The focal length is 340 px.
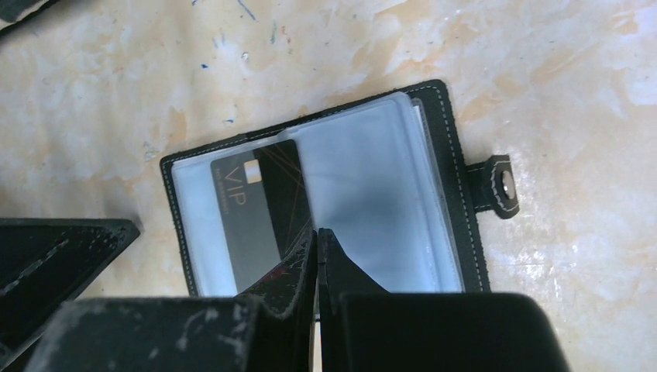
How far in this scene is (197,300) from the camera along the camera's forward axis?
34 mm

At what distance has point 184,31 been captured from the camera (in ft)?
0.613

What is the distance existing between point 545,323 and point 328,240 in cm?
9.3

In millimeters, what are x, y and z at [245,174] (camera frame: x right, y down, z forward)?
(-44, -7, 175)

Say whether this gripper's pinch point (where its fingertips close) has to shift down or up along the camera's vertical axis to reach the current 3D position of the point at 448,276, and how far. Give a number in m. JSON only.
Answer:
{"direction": "down", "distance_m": 0.020}

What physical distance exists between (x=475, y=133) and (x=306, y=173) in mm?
80

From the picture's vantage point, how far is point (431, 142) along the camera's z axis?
5.91 inches

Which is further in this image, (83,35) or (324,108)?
(83,35)

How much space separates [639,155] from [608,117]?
0.063 feet

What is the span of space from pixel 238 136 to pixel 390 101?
83 mm

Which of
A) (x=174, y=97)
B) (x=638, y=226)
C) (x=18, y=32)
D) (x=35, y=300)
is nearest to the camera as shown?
(x=638, y=226)

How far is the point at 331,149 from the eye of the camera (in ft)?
0.527

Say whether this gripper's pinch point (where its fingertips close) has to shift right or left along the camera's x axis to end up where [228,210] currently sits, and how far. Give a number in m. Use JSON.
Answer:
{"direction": "left", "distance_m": 0.050}

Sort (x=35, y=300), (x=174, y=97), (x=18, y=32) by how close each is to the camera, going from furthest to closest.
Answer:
1. (x=18, y=32)
2. (x=174, y=97)
3. (x=35, y=300)

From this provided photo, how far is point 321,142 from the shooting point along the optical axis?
0.162 meters

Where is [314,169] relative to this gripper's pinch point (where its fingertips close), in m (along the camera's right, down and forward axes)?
(-0.003, -0.030, 0.014)

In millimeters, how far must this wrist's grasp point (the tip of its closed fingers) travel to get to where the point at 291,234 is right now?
25

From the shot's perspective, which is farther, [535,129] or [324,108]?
[324,108]

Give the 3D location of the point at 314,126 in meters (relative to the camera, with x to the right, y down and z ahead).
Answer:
(-0.007, -0.030, 0.163)

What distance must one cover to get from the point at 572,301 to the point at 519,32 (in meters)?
0.118

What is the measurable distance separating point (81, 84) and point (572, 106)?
27.1 centimetres

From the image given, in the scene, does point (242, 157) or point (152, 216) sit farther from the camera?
point (152, 216)

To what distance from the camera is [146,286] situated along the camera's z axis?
209 millimetres

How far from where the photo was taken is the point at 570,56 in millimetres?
137

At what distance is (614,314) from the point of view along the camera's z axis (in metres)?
0.140

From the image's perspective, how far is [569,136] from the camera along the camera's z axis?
0.458ft

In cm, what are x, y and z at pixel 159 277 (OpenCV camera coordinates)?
(-10.4, 5.5, 20.5)
